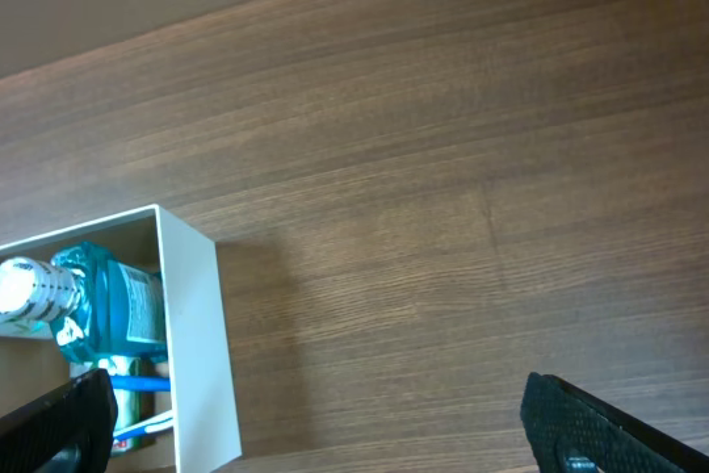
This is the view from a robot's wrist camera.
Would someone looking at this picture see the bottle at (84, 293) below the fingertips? No.
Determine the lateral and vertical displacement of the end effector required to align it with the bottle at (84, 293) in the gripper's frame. Left: 14.9cm / down: 6.7cm.
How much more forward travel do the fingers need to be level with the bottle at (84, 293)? 14.5cm.
